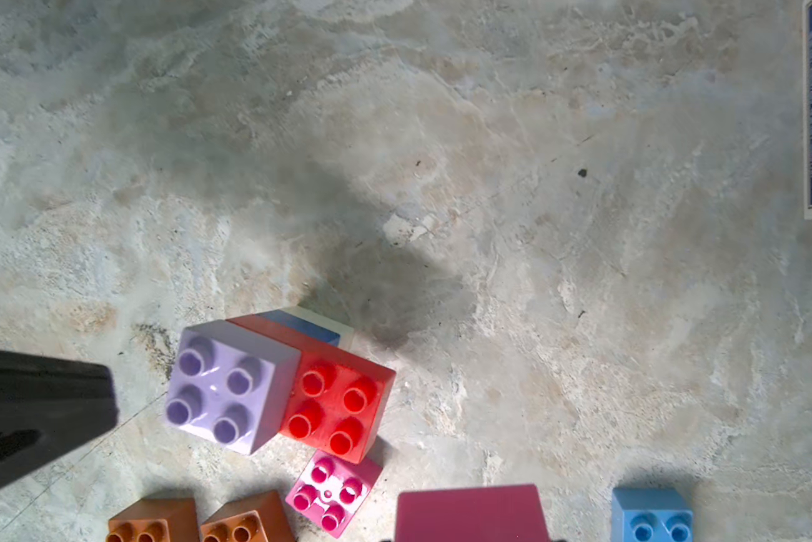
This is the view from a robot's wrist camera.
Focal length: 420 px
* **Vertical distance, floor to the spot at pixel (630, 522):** 2 cm.
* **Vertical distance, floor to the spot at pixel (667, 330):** 0 cm.
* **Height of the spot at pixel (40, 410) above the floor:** 11 cm.
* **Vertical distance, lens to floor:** 20 cm.
